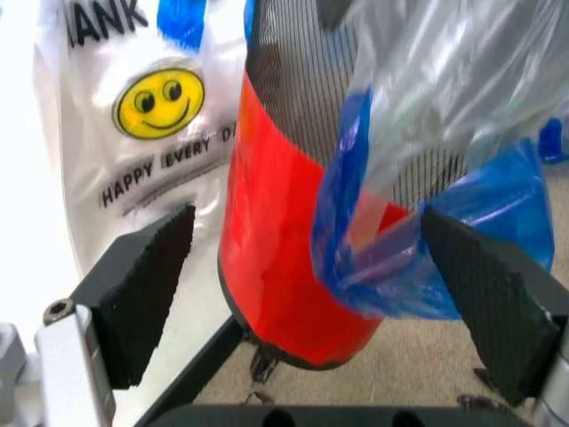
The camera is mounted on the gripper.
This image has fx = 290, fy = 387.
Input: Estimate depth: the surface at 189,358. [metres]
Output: 0.476 metres
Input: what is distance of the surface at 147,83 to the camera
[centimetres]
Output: 35.4 centimetres
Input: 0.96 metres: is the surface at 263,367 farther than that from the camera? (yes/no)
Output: no
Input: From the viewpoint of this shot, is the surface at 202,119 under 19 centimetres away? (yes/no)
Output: no
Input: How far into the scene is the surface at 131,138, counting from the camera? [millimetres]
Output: 354 millimetres
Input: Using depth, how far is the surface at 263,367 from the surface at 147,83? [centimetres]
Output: 37.7 centimetres
